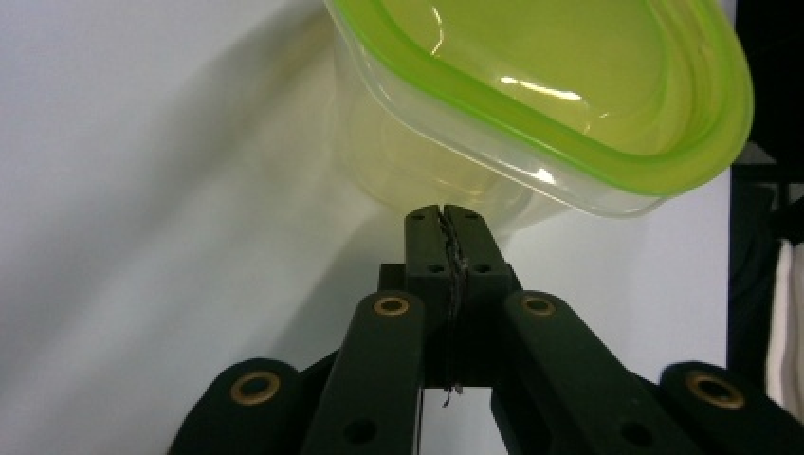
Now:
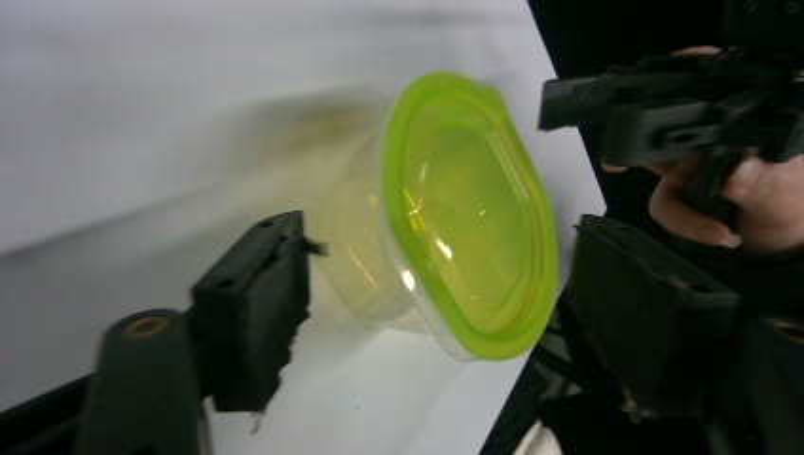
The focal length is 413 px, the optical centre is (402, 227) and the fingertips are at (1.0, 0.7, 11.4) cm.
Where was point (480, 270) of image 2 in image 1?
[589, 74]
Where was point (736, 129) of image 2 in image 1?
out of view
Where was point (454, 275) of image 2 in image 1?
[553, 100]
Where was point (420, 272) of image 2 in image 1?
[502, 124]
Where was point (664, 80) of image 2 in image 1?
out of view
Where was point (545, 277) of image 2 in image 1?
[705, 30]
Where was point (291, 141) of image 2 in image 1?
[274, 81]
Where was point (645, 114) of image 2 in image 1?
out of view
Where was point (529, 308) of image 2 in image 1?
[707, 85]
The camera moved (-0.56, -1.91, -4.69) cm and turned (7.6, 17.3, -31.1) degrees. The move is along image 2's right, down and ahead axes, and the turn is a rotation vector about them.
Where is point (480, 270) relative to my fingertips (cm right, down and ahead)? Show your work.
Same point in image 1: (589, 74)
Lens distortion: small
With the camera's turn undone = (589, 74) rotated by (-7.6, -17.3, 31.1) degrees = (487, 216)
Disparity in y = 216 - 270 = -54 px
Pixels from centre = 216 - 227 = -11 px
Depth = (focal length * move down - pixels from centre * move ahead) / disparity = (413 * (-1.91) - (-11) * (-4.69)) / (-54) = (-788.83 - 51.59) / (-54) = -840.42 / (-54) = 15.6 cm
Right of the camera = (x - centre x) * depth / focal length = (480 - 402) * 15.6 / 413 = 2.9 cm
Down from the camera = (y - centre y) * depth / focal length = (270 - 227) * 15.6 / 413 = 1.6 cm
Offset = (right, down, depth) - fingertips = (2.9, 1.6, 15.6) - (1.0, 0.7, 11.4) = (1.9, 0.9, 4.2) cm
Between the fingers? no
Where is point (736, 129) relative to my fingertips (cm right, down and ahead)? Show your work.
Same point in image 1: out of view, so can't triangulate
Depth by eye ≈ 16.7 cm
Right of the camera ≈ 13.7 cm
Down from the camera ≈ -4.0 cm
Offset = (right, down, depth) - fingertips = (13.7, -4.0, 16.7) - (1.0, 0.7, 11.4) = (12.7, -4.7, 5.3) cm
Between the fingers? no
